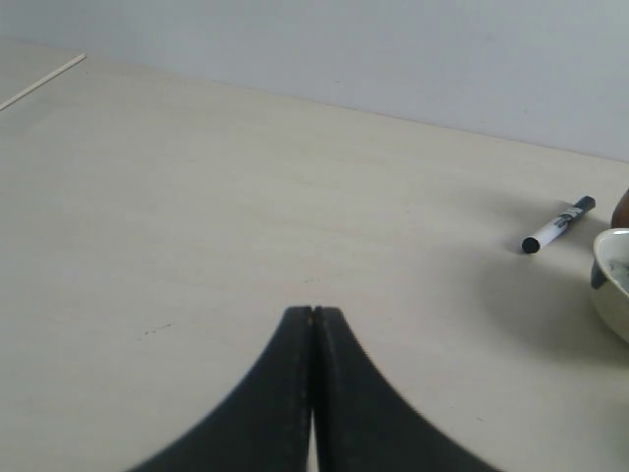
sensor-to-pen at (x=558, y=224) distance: 472 millimetres
